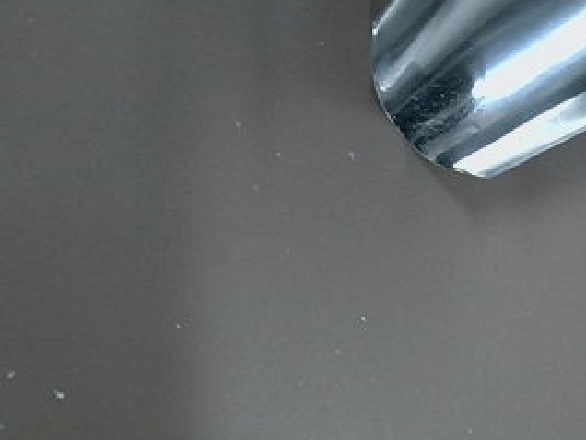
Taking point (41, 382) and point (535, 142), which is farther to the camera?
point (41, 382)

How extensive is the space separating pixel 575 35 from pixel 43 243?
212mm

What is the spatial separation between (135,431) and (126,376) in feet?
0.072

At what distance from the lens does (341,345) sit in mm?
331

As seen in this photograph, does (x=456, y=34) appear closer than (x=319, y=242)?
Yes

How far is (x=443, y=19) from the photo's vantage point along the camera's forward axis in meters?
0.307

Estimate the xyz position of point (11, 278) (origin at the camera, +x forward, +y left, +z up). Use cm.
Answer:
(33.7, 10.5, -2.3)

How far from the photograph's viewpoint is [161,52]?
333 millimetres

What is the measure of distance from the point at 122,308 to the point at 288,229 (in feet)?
0.230

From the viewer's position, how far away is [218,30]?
33.1cm

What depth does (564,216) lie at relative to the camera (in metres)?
0.326

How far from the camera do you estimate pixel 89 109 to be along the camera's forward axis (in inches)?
13.17

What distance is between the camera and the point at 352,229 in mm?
330

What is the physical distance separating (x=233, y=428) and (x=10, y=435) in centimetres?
8.4

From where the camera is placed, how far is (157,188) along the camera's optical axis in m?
0.334

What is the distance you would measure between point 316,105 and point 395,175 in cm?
4.0

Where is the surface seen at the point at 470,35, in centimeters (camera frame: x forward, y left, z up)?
(30.6, -6.4, 6.7)

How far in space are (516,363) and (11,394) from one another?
195 millimetres

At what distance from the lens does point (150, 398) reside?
33.5 centimetres

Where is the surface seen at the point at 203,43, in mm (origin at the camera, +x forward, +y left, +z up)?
(332, 33, 66)

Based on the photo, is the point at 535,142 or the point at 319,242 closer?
the point at 535,142
